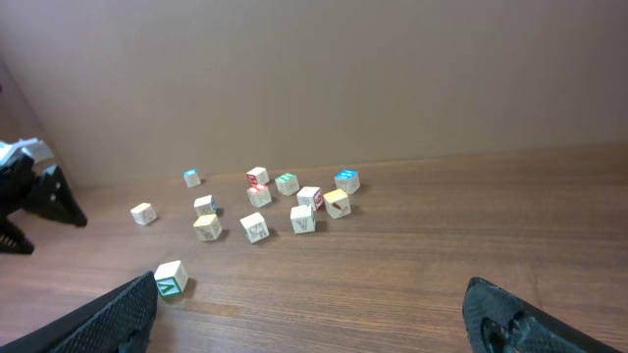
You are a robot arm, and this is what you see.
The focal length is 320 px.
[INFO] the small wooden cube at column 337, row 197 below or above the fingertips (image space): above
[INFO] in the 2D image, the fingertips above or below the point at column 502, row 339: above
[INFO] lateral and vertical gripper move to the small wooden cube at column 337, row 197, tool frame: right by 3.6 cm, down by 15.4 cm
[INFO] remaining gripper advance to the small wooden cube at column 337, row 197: 34.4 cm
